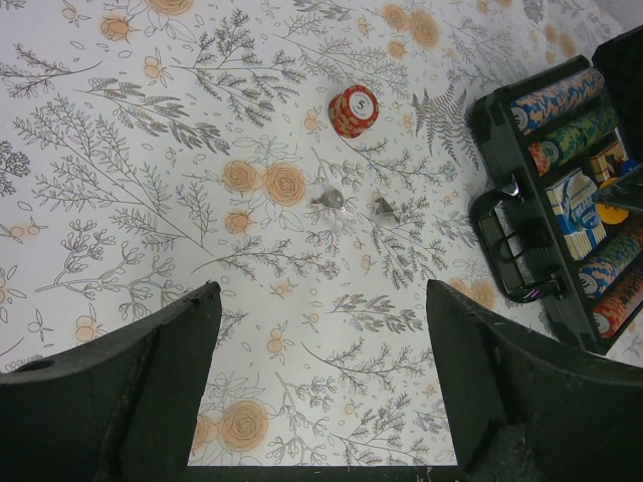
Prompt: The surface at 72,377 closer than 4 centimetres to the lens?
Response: No.

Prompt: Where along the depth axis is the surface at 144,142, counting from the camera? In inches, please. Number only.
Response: 11.7

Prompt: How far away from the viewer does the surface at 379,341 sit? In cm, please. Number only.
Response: 37.6

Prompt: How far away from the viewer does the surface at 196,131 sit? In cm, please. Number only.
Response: 31.7

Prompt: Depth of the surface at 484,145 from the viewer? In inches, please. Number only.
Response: 18.0

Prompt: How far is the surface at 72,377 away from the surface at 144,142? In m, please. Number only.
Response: 0.270

